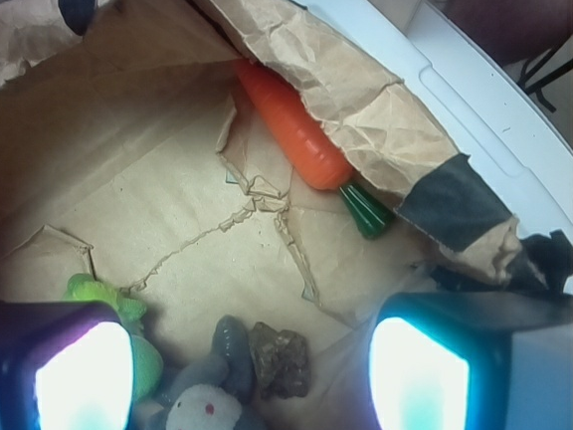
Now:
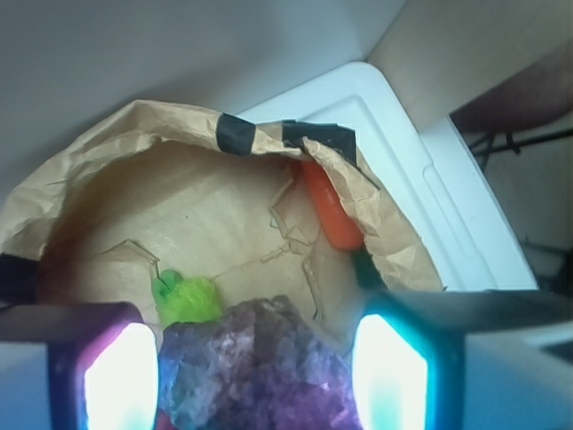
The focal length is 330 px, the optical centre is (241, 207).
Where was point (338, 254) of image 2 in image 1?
[324, 202]
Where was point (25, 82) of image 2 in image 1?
out of view
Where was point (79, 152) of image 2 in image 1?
out of view
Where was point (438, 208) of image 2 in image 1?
[452, 118]
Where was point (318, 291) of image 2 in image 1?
[304, 257]
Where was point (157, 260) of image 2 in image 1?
[90, 247]
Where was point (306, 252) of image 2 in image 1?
[279, 207]
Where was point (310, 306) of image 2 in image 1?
[296, 279]
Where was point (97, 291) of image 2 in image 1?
[24, 295]
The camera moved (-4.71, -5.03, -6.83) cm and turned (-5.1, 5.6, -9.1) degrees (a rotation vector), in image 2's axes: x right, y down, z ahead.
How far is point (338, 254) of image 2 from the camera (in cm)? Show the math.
Same point in image 1: (324, 202)
Lens distortion: small
Corrected for the turn = (324, 202) rotated by (5.1, -5.6, 9.1) degrees = (293, 183)
Shift in y = 183 - 254 = -71 px
Pixels from centre = 183 - 207 = -24 px
Depth = (focal length · move down - pixels from centre · move ahead) / shift = (330 · (-5.03) - (-24) · (-6.83)) / (-71) = (-1659.9 - 163.92) / (-71) = -1823.82 / (-71) = 25.7 cm
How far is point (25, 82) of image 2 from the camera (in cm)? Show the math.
Same point in image 1: out of view, so can't triangulate
Depth by eye ≈ 13.3 cm
